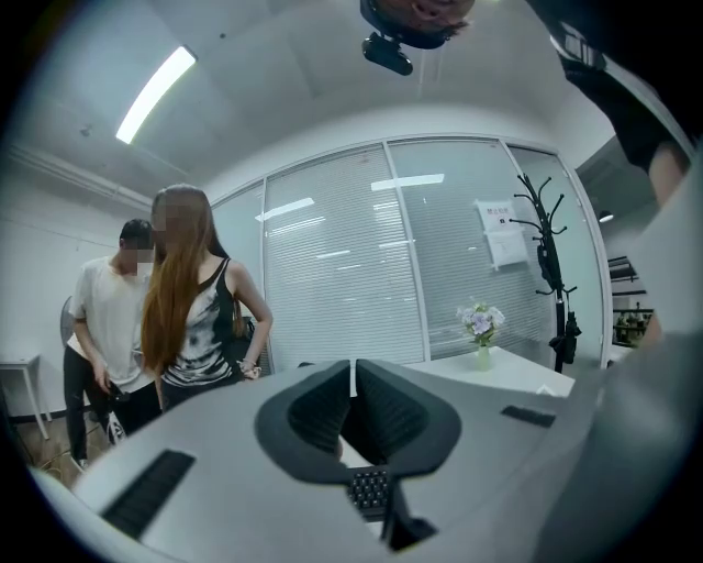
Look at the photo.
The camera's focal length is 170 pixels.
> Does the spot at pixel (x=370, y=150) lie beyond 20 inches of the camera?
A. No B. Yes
B
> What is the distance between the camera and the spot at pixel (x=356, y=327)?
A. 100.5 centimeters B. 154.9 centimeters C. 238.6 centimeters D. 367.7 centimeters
A
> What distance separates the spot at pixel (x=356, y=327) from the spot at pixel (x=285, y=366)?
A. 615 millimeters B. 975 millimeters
A
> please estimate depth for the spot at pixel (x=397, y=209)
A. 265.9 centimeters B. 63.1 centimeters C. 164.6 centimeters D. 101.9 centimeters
D
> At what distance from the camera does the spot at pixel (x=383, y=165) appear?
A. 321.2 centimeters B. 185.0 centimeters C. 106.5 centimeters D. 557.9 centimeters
C
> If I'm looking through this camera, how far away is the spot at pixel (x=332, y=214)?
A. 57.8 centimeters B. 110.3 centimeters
B
